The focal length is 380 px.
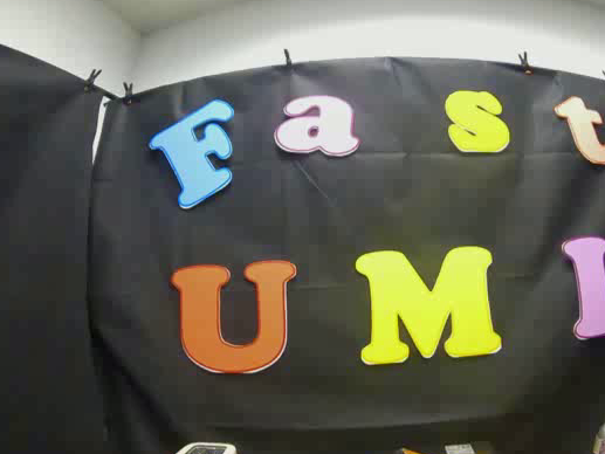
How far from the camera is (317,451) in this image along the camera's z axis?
0.69 m

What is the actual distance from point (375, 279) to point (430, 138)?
0.45m

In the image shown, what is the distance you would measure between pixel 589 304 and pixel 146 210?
116.3 cm

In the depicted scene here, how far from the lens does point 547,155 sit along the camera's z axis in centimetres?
84.9

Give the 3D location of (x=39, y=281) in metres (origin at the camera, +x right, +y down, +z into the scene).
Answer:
(-0.622, 0.111, 0.719)

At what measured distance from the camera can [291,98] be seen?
40.54 inches

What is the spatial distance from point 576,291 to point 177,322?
98.9cm

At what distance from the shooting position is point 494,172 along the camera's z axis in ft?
2.84

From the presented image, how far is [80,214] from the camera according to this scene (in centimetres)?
88.1

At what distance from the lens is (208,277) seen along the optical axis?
87.8 cm

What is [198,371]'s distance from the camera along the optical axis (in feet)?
2.63

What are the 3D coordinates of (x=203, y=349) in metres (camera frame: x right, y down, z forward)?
(-0.239, 0.322, 0.820)

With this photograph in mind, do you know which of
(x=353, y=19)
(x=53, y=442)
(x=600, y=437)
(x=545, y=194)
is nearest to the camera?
(x=600, y=437)

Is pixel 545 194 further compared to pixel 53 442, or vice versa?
pixel 545 194

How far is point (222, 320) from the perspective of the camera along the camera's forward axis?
0.84 m

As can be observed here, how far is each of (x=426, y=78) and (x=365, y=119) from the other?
0.26m

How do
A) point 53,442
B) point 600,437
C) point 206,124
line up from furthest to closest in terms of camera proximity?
point 206,124 > point 53,442 > point 600,437

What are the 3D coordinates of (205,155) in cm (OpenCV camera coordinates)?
(-26.0, -23.0, 98.5)

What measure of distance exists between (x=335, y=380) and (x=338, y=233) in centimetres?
38.7

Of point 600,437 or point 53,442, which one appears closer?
point 600,437

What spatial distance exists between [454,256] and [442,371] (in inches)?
11.77

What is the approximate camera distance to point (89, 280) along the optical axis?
86.1 cm
